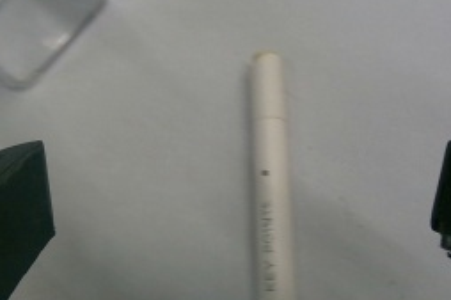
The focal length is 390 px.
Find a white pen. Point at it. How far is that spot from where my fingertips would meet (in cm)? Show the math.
Where the fingertips would meet: pixel (235, 160), depth ≈ 11.2 cm
White pen: pixel (270, 87), depth ≈ 14.3 cm
Forward = object depth − fingertip depth = 14.3 − 11.2 = 3.1 cm
Right of the fingertips ≈ 1.6 cm
Down from the fingertips ≈ -2.5 cm
Total distance = √(forward² + right² + down²) = √(3.1² + 1.6² + (-2.5)²) = 4.3 cm
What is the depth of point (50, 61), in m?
0.17
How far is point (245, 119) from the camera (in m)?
0.15
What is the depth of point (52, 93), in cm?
16.0
